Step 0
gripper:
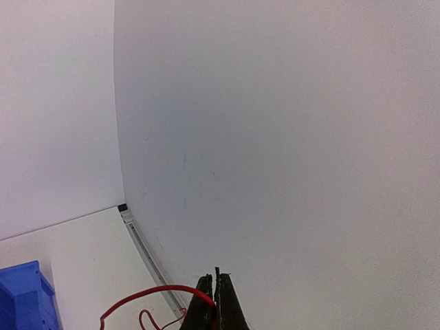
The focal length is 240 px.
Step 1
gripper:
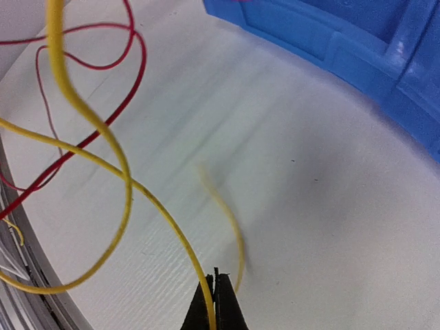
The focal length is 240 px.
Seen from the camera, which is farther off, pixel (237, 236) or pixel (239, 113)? pixel (239, 113)
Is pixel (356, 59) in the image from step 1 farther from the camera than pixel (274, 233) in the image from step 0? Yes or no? no
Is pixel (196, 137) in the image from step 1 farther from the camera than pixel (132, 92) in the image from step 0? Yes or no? no
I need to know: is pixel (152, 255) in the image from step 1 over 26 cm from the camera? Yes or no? no
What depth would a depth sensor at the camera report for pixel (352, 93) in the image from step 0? 13.9 cm
